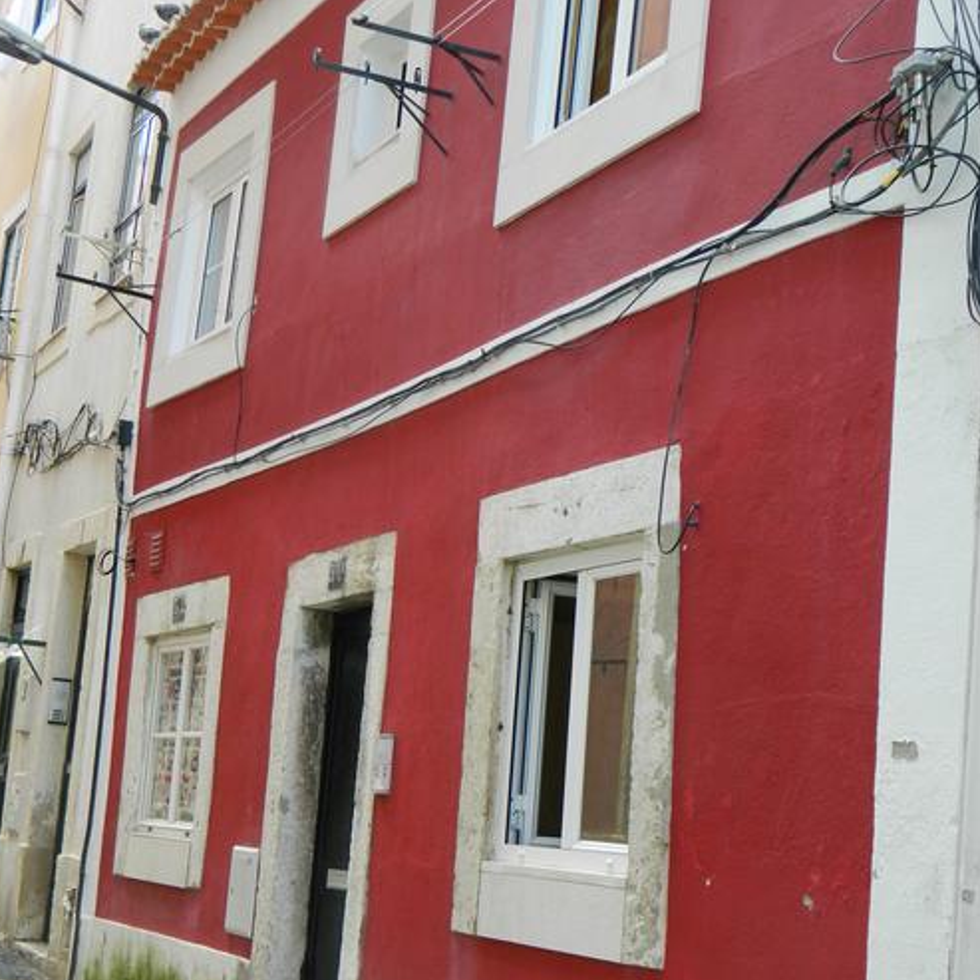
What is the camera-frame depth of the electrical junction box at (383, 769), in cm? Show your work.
Edge pixels: (385, 733), (380, 796)
Actual size across the view ≈ 24.6 cm
Size in pixels = sqrt((385 - 380)^2 + (796 - 733)^2) = 63 px
Focal length ≈ 1900 px
Depth = focal length * actual size / size in pixels = 1900 * 24.6 / 63 = 741.9 cm
